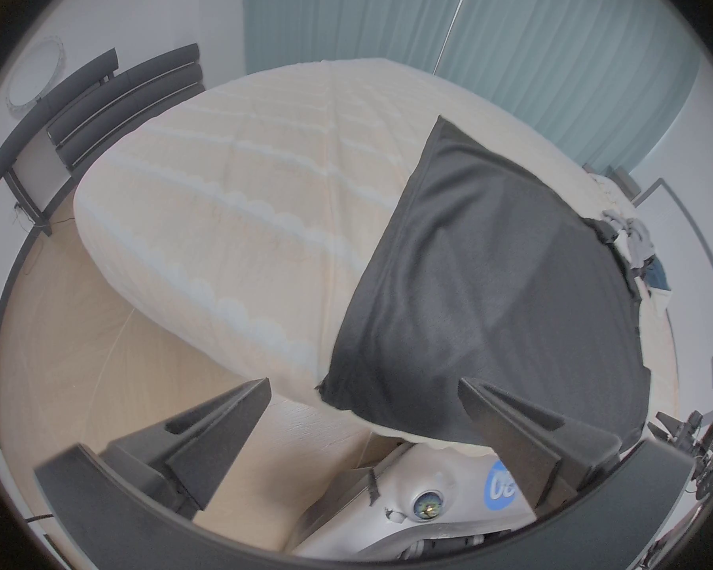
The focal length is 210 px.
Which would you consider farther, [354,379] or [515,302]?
[515,302]

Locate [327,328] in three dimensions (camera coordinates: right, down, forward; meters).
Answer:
(-0.018, 0.026, 0.122)

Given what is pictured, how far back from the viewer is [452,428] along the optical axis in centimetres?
10.6

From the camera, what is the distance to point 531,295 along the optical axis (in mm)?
152

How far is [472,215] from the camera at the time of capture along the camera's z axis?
18.2cm

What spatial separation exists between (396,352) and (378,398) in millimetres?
29

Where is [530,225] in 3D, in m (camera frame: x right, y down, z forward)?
(0.215, -0.073, 0.199)

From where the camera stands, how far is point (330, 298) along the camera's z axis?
0.13m

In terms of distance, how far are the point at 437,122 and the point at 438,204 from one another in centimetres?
22.8

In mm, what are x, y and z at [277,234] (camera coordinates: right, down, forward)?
(-58, -37, 142)

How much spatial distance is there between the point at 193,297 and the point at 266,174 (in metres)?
0.12

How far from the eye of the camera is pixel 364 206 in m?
0.17

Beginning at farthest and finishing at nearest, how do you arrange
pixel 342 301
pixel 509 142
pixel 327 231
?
pixel 509 142
pixel 327 231
pixel 342 301

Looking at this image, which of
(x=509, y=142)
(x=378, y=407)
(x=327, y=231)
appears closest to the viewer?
(x=378, y=407)

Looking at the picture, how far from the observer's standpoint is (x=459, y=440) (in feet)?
0.35

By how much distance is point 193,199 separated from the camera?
14.3 centimetres

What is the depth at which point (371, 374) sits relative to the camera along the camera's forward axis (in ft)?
0.37

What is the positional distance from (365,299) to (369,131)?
0.24m

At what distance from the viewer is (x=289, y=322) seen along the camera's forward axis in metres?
0.12

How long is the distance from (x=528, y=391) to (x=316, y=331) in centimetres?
16.3

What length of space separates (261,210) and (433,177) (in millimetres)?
179

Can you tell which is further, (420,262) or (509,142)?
(509,142)

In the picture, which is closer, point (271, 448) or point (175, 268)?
point (175, 268)
